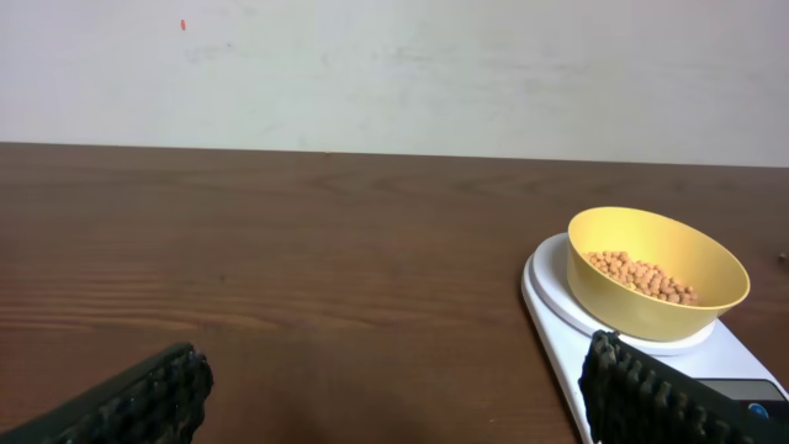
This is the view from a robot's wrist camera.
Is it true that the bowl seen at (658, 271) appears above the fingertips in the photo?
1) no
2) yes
2)
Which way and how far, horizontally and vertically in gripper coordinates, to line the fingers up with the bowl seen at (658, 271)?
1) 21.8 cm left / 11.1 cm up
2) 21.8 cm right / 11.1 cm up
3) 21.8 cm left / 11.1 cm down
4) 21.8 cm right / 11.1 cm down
4)
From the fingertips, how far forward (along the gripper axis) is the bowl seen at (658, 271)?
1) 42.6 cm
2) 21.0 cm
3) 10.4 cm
2)
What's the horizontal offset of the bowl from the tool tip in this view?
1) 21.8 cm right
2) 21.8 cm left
1)
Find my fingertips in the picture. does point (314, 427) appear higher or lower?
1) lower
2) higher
1)
